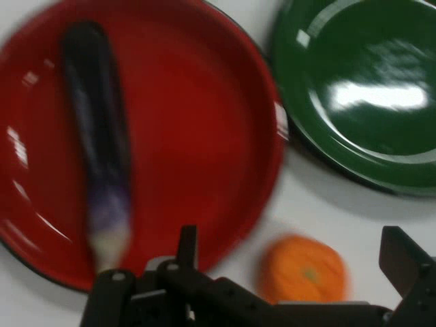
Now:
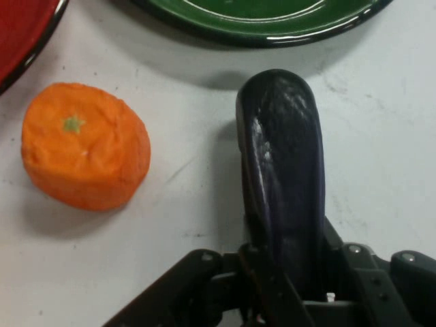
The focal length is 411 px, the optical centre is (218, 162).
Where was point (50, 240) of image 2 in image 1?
out of view
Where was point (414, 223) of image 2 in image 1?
out of view
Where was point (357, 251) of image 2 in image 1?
out of view
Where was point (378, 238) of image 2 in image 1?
out of view
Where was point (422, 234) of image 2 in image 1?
out of view
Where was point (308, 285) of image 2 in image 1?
out of view
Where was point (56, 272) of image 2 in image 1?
out of view
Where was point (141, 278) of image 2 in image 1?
out of view
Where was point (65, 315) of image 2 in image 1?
out of view
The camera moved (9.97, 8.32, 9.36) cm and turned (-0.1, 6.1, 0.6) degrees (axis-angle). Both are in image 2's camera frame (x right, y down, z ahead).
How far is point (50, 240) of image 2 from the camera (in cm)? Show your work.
Match in image 1: out of view, so can't triangulate
Depth by eye ≈ 22.0 cm
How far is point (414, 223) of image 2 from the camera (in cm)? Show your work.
Match in image 1: out of view, so can't triangulate
Depth by eye ≈ 24.5 cm
